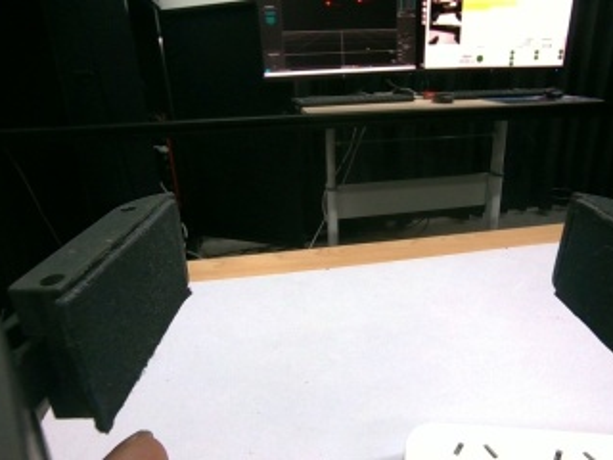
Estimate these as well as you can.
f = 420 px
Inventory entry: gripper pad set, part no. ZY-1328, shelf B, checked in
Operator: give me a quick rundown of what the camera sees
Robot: Two dark, padded gripper jaws stand either side of a pale work surface with a wooden edge. A white item with socket-like slots is partly in view at the bottom right, and a rounded brownish thing pokes in at the bottom left. Behind the table is a desk with lit screens and keyboards, against a dark background.
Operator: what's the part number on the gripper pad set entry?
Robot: ZY-1328
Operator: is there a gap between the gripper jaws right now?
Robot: Yes, the jaws are open with a clear gap between them.
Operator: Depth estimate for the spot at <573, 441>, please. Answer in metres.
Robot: 0.2 m
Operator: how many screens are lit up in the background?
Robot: Two lit screens are visible at the top of the photo.
